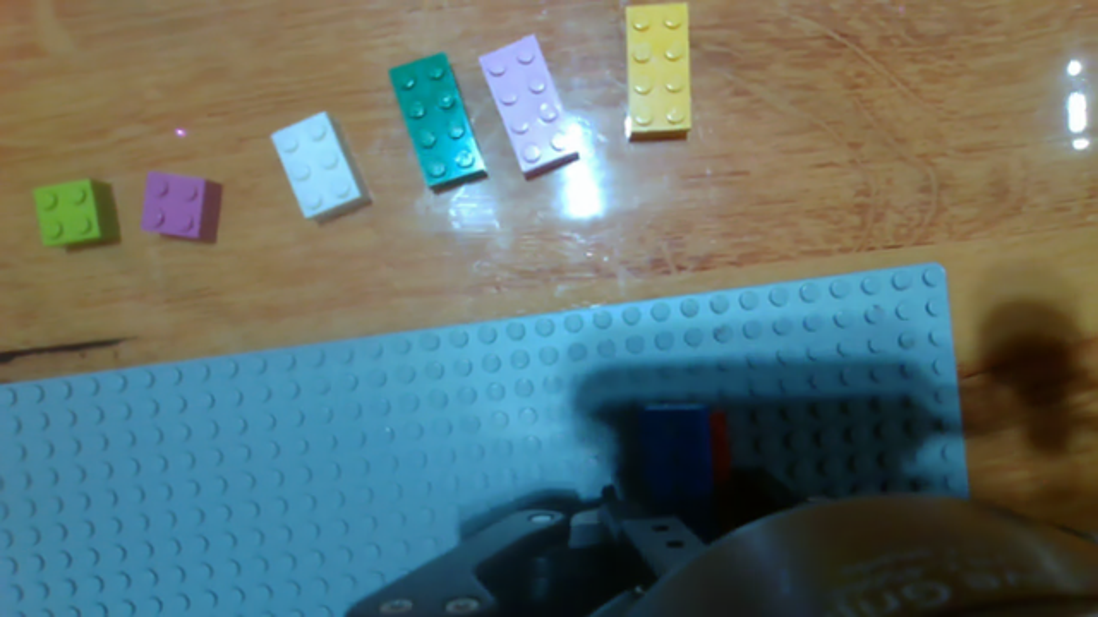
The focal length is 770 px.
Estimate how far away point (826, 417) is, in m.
0.210
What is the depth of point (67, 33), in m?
0.218
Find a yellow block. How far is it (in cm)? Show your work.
Pixel: (654, 122)
Opposite edges: (628, 71), (688, 71)
Size in the image = 688 - 628 = 60 px
Real size: about 1.6 cm
Distance from the camera = focal length * real size / size in the image = 770 * 1.6 / 60 = 20.5 cm
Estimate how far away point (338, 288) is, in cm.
21.8
